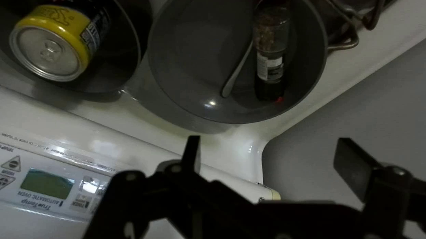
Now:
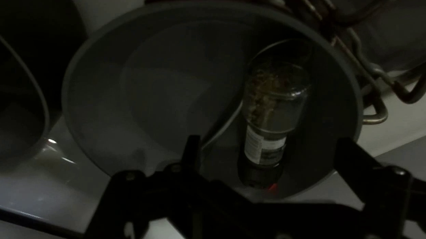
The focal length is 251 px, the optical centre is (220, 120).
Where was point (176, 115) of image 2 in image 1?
[211, 56]
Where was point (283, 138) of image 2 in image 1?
[280, 57]
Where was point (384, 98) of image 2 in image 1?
[358, 31]
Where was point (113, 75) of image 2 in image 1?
[172, 29]
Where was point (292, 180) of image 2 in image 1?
[293, 93]
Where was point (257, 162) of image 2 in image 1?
[266, 78]
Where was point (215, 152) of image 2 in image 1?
[239, 83]
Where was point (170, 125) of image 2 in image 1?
[207, 65]
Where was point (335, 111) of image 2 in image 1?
[312, 36]
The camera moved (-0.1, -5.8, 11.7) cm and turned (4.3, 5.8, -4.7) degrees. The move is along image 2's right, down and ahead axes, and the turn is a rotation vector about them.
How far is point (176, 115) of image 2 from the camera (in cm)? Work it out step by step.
In image 1: (211, 56)
Lens distortion: small
Without the rotation = (211, 56) rotated by (-4.3, -5.8, 4.7) degrees = (190, 74)
Disparity in y = 74 − 115 = -41 px
Pixels from centre = 74 − 120 = -46 px
Depth = (focal length × move down − pixels from centre × move ahead) ÷ disparity = (251 × (-5.8) − (-46) × 11.7) ÷ (-41) = (-1455.8 − (-538.2)) ÷ (-41) = -917.6 ÷ (-41) = 22.4 cm
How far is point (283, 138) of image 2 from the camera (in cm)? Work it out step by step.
In image 1: (280, 57)
Lens distortion: small
Without the rotation = (280, 57) rotated by (-4.3, -5.8, 4.7) degrees = (257, 82)
Disparity in y = 82 − 138 = -56 px
Pixels from centre = 82 − 120 = -38 px
Depth = (focal length × move down − pixels from centre × move ahead) ÷ disparity = (251 × (-5.8) − (-38) × 11.7) ÷ (-56) = (-1455.8 − (-444.6)) ÷ (-56) = -1011.2 ÷ (-56) = 18.1 cm
